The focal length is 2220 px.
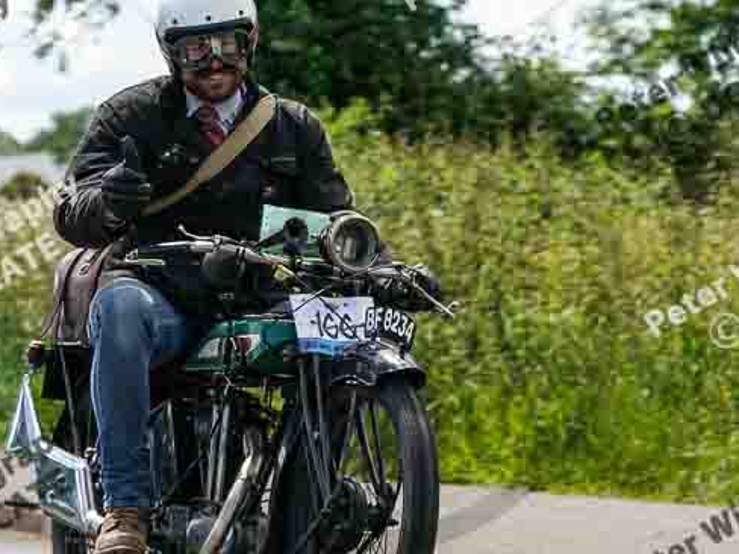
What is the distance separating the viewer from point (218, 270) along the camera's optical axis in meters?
7.09

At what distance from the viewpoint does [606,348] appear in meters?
13.3

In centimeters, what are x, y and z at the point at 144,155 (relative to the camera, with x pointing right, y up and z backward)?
(-76, 41, -751)

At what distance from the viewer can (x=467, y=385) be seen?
13.7m

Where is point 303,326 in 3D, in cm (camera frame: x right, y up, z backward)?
(-21, -15, -693)

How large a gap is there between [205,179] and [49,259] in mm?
10685

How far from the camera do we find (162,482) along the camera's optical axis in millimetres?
7514

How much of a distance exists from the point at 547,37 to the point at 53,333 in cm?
1337

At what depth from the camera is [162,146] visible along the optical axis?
295 inches

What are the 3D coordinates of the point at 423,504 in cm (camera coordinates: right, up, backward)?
(16, -66, -648)

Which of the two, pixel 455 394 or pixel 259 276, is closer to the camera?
pixel 259 276

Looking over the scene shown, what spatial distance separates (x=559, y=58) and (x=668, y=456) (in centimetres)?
922

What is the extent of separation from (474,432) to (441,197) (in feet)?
6.65

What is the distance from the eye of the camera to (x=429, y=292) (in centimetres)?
722

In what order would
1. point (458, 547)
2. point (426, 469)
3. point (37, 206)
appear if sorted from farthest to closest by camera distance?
point (37, 206), point (458, 547), point (426, 469)

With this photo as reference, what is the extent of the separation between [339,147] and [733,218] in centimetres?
400

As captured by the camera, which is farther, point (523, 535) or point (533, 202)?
point (533, 202)

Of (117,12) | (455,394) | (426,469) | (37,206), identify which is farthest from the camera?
(117,12)

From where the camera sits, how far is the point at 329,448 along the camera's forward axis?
22.7 feet

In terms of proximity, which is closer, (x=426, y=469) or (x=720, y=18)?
(x=426, y=469)

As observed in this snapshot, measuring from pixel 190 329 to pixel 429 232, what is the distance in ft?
23.3

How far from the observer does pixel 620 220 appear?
566 inches

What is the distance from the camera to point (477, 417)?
1347 cm
